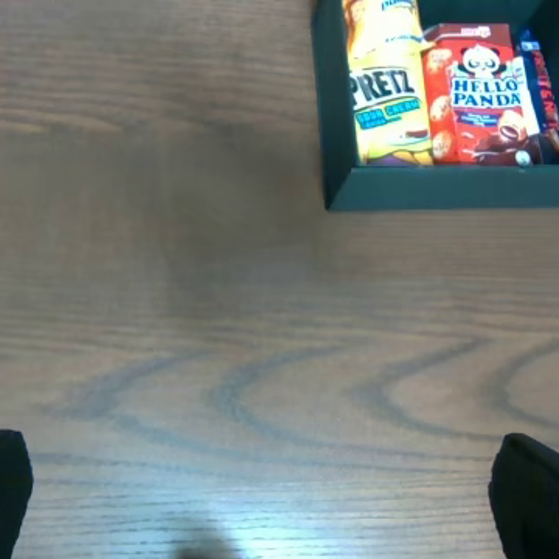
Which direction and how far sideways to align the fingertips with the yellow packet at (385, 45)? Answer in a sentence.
My estimate is 4.0 in right.

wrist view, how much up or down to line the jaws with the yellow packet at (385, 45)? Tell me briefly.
Looks like 2.5 in up.

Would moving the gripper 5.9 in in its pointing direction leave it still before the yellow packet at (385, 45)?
yes

